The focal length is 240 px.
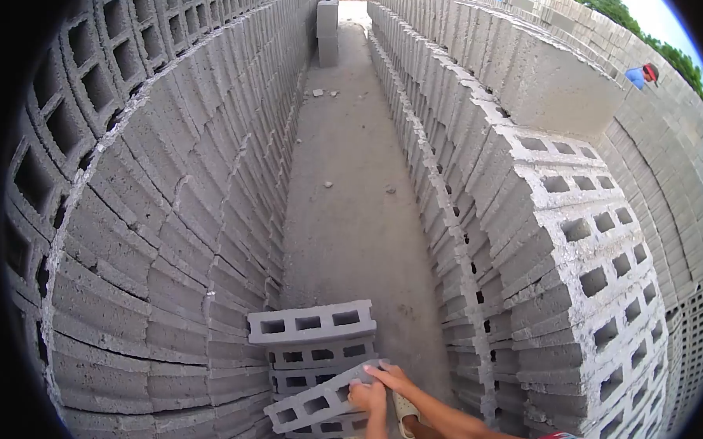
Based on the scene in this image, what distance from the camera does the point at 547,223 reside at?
28.2cm

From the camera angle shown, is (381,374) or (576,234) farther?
(381,374)

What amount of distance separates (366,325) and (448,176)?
588 mm

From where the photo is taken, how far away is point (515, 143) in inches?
13.83

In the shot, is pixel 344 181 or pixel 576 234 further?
pixel 344 181

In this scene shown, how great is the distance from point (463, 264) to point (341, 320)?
1.358ft

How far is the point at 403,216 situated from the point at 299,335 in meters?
0.897

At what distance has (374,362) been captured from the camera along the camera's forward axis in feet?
1.771

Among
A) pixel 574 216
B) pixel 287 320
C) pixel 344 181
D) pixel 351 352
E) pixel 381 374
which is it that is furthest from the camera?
pixel 344 181

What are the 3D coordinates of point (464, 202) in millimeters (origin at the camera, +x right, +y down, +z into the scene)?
(362, -56, 707)

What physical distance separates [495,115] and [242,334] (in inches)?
34.89

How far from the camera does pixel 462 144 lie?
51.7cm

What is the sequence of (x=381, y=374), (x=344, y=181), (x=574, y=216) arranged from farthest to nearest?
(x=344, y=181)
(x=381, y=374)
(x=574, y=216)

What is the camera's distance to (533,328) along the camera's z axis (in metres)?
0.292

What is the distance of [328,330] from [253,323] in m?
0.247

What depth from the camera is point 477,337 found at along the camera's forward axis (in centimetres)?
56.6

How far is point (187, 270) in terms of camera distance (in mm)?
429

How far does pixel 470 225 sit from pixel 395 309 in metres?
0.581

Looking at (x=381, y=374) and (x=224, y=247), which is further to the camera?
(x=224, y=247)

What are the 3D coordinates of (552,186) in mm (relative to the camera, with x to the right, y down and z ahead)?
(366, -63, 320)

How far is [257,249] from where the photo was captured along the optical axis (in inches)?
35.13

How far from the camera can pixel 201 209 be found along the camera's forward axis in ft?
1.683

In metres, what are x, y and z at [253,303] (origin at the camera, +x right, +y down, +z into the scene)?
(-0.377, 0.314, 0.810)
